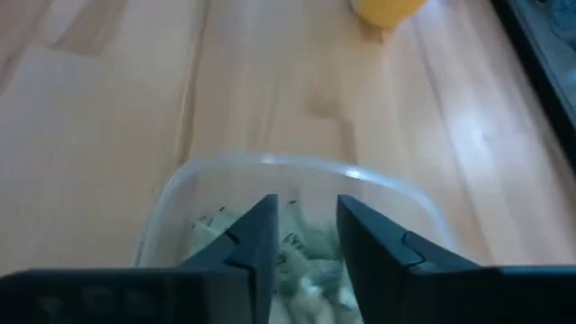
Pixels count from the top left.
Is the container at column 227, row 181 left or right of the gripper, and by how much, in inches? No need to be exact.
left by 2
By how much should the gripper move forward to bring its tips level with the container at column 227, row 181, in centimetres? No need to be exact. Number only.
6
